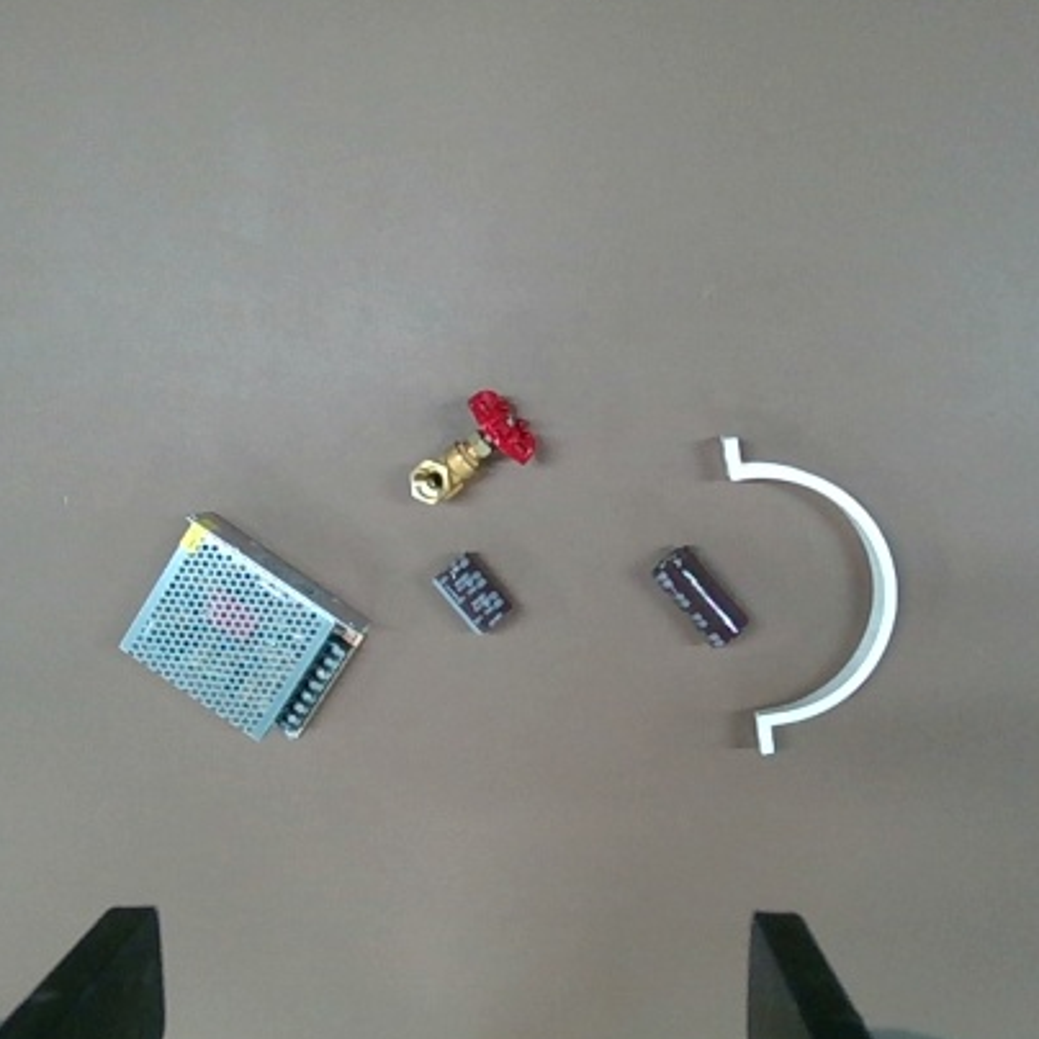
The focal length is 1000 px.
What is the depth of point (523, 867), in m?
0.68
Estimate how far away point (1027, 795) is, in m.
0.64
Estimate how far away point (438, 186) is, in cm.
60.8
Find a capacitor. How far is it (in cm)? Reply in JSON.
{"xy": [698, 595], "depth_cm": 61.0}
